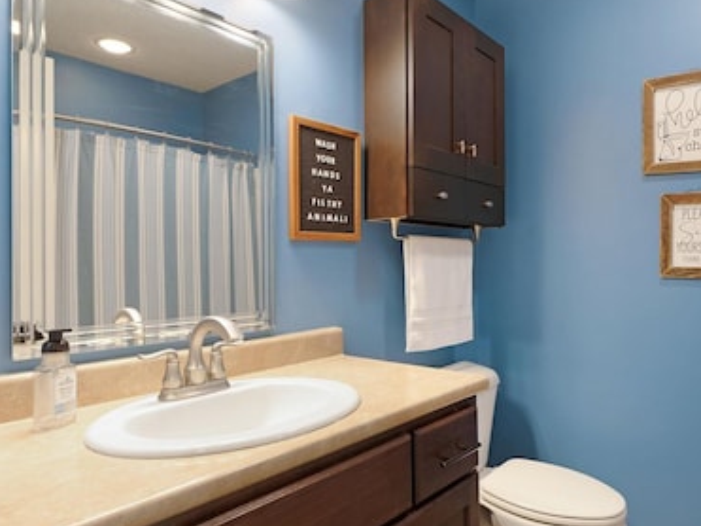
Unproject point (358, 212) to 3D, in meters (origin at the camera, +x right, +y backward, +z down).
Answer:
(0.04, -1.70, -0.17)

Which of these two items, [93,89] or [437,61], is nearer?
[93,89]

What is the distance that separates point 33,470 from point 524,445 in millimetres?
1815

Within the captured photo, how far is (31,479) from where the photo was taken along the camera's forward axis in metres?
0.76

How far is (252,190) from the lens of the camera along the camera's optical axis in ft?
4.70

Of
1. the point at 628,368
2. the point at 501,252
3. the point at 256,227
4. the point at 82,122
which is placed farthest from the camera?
the point at 501,252

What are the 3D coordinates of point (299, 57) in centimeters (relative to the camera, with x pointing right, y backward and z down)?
(-14, -156, -62)

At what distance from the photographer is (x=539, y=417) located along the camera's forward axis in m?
2.00

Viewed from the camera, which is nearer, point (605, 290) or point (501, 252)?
point (605, 290)

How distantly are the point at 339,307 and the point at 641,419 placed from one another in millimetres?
1209

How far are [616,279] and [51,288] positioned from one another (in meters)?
1.75

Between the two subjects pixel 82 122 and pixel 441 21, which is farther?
pixel 441 21

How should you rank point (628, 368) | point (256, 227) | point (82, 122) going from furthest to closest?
point (628, 368), point (256, 227), point (82, 122)

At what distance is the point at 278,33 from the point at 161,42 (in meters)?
0.36

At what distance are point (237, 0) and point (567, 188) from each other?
135cm

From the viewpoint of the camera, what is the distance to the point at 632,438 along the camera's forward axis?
174 centimetres

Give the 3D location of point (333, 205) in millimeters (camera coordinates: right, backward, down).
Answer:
(-40, -1620, -182)

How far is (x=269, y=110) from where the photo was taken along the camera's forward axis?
147 centimetres

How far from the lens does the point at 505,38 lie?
2132 mm

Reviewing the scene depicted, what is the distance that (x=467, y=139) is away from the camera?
1806mm

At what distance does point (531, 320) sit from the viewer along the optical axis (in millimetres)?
2027

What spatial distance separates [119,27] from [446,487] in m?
1.27

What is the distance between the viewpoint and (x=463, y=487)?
3.78 feet
